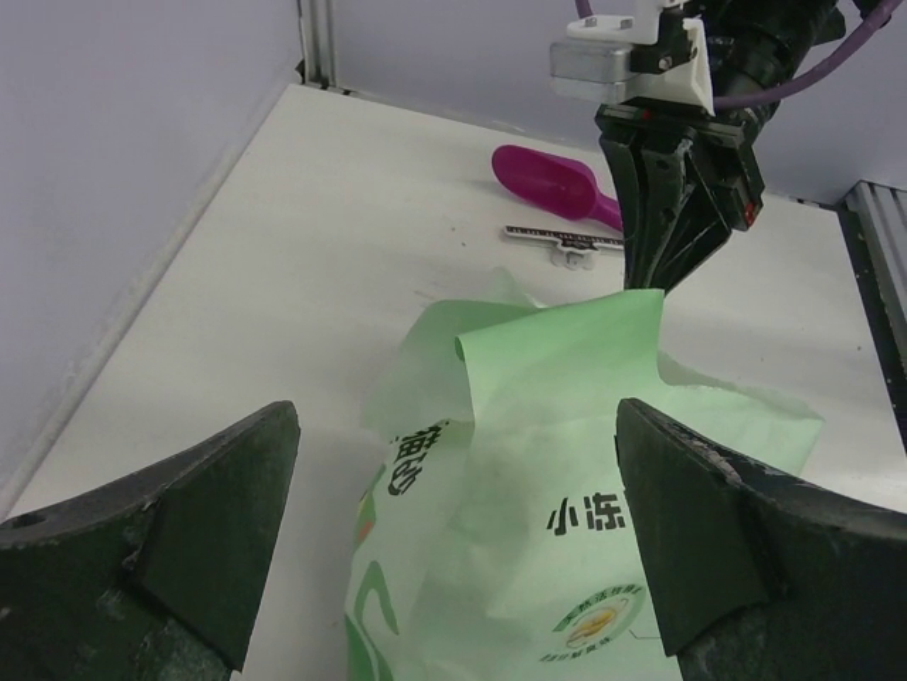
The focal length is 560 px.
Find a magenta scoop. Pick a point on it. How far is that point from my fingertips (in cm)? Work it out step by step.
Where the fingertips would meet: at (453, 411), depth ≈ 14.9 cm
Magenta scoop: at (559, 185), depth ≈ 59.0 cm
Ahead = object depth - fingertip depth = 59.0 - 14.9 = 44.1 cm
Right of the fingertips ≈ 10.6 cm
Down from the fingertips ≈ -18.4 cm
Distance = √(ahead² + right² + down²) = √(44.1² + 10.6² + (-18.4)²) = 48.9 cm
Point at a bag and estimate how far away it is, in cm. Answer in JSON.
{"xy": [499, 566], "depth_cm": 18.2}
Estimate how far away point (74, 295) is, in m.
0.40
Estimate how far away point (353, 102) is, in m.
0.68
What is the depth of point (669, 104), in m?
0.28
